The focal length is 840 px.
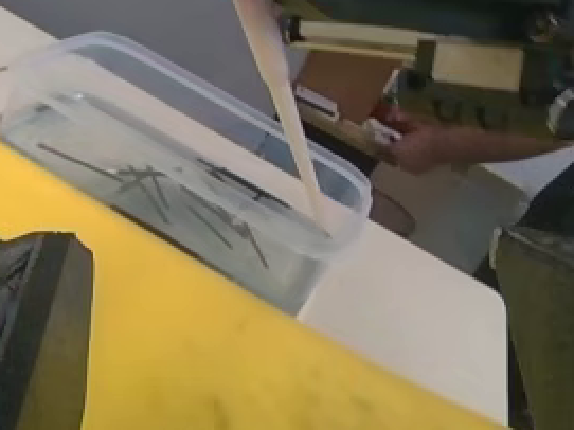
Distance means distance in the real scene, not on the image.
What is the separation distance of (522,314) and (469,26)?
52 millimetres

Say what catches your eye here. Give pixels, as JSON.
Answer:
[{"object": "clear plastic tub", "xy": [174, 155]}]

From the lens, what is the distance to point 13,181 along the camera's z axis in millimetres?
405

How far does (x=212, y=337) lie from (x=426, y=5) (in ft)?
0.896

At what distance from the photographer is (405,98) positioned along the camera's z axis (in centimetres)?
15.6

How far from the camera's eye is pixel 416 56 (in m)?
0.153

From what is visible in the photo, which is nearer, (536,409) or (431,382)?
(536,409)

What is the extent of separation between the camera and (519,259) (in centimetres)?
9.6

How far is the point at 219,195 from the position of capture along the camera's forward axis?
45.5 cm

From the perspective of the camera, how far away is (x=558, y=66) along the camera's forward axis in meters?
0.140

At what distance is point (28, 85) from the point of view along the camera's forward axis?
1.497ft

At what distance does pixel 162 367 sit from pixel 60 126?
0.191 meters

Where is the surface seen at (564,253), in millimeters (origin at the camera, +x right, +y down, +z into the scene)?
(28, 4, 88)

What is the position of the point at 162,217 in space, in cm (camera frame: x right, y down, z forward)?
(-6.7, 0.0, 44.5)

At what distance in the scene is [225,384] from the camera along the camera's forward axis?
13.86 inches

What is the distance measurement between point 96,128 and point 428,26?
37.4cm
